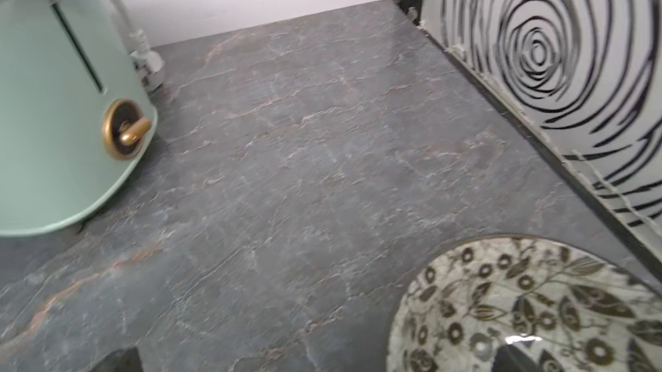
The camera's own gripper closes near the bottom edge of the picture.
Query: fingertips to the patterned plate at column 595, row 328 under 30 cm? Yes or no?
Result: Yes
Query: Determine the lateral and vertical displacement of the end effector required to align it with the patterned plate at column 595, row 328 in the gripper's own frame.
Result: Right 11.3 cm, then down 3.7 cm
